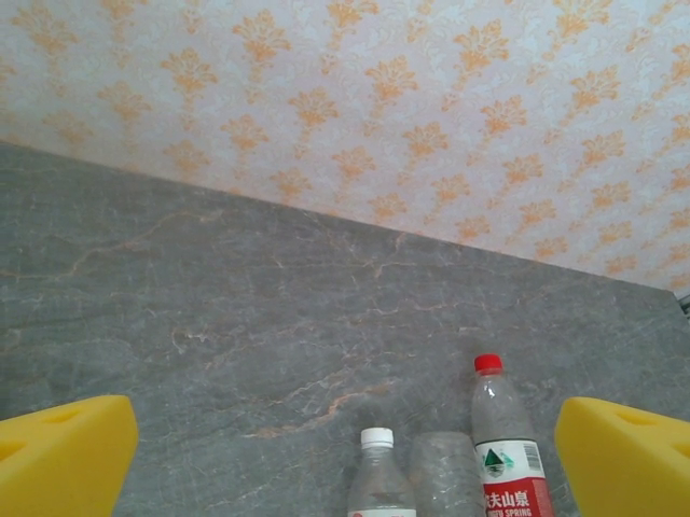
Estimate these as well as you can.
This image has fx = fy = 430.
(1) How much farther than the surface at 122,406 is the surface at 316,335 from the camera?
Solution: 42.0 cm
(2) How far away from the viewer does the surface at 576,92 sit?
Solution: 46.6 cm
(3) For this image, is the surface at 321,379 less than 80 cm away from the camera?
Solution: yes
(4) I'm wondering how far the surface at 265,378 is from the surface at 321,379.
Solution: 6.3 cm
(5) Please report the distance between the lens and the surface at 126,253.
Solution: 49.4 cm
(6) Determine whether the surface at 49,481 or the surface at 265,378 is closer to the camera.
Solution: the surface at 49,481
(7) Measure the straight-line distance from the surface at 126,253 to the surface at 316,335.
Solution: 24.3 cm
